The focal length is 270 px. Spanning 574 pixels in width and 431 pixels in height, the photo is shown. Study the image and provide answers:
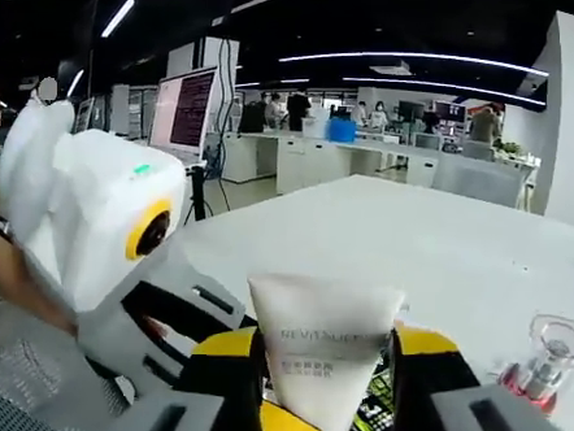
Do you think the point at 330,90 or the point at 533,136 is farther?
the point at 330,90

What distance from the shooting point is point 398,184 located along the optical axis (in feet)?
3.48

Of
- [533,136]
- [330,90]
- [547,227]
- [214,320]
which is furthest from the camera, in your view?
[330,90]

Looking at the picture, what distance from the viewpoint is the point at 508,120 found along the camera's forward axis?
3.47 metres

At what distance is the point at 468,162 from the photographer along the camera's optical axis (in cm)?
104.1

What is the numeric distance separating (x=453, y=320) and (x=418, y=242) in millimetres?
263

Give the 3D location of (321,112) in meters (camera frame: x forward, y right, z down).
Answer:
(2.952, 0.370, -1.179)

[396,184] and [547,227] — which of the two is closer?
[547,227]

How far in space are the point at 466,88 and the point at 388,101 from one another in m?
1.61

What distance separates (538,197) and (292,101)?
3.77m

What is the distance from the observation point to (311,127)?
3043 millimetres

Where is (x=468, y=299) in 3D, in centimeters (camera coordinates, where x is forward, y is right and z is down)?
(34.5, 27.8, 13.6)

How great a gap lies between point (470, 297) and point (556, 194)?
242.1 centimetres

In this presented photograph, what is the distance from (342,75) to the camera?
4.94m

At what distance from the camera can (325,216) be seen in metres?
0.70

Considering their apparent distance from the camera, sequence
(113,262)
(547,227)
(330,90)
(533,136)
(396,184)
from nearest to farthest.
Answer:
(113,262)
(547,227)
(396,184)
(533,136)
(330,90)

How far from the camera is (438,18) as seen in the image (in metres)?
2.42

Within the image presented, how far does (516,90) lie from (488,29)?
2098mm

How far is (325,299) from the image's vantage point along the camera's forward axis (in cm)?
9.7

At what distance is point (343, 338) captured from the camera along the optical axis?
9.9cm

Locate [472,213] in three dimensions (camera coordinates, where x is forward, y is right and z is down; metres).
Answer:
(0.739, 0.594, -0.003)

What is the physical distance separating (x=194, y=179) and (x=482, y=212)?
0.94 m

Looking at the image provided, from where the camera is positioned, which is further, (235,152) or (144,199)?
(235,152)
